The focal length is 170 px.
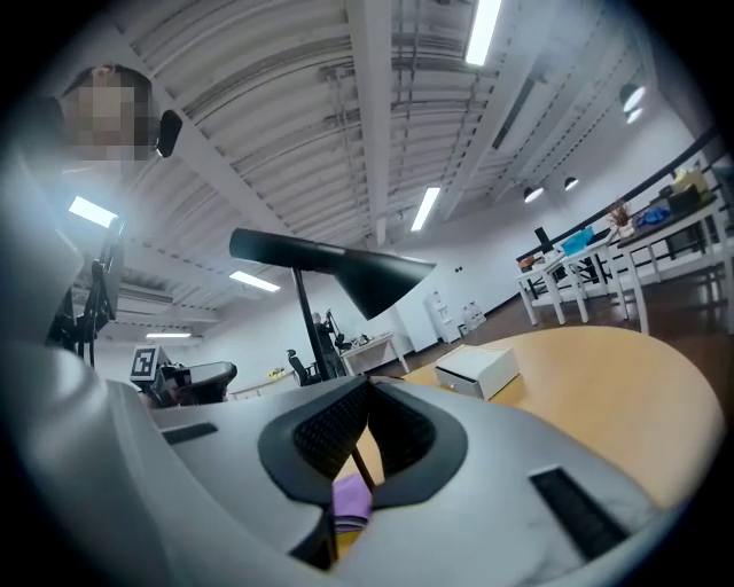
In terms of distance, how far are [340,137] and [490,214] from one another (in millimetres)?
4205

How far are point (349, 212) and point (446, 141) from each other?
1.903 meters

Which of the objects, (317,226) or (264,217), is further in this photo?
(317,226)

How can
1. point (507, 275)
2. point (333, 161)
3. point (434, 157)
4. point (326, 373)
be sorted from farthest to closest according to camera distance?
point (507, 275) → point (434, 157) → point (333, 161) → point (326, 373)

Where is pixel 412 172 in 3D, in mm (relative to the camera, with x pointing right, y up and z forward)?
(678, 1828, 2371)

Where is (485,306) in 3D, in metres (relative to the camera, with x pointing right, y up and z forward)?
(2.603, -0.408, 3.413)

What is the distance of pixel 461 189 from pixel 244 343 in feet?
19.130

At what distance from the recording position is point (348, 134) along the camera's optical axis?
149.4cm

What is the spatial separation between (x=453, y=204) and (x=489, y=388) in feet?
12.572

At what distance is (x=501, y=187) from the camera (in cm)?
326.8

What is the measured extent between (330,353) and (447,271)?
9.693ft

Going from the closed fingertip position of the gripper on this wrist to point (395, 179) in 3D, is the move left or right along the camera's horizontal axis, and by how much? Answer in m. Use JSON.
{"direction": "right", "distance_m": 0.410}

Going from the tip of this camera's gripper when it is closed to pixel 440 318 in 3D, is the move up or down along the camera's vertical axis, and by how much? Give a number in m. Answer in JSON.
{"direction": "down", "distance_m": 0.519}

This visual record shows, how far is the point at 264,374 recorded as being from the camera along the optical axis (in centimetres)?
340.3

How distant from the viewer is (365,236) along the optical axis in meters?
3.786

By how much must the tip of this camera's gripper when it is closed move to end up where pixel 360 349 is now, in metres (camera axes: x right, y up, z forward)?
(-0.132, -0.934, 2.599)

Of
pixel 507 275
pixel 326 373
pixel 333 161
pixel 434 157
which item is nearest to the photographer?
pixel 326 373

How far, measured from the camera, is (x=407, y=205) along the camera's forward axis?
10.534 feet

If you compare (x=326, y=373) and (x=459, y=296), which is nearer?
(x=326, y=373)

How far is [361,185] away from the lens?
231.4cm

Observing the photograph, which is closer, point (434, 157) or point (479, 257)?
point (434, 157)

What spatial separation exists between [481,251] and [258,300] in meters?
5.490

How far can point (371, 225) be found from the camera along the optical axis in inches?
134.00

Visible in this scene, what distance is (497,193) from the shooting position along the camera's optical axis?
3479 mm

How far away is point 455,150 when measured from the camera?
2129 millimetres

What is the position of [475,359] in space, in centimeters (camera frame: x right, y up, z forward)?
(29.8, -20.0, 41.9)

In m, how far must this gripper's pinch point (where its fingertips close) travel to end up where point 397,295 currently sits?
0.125
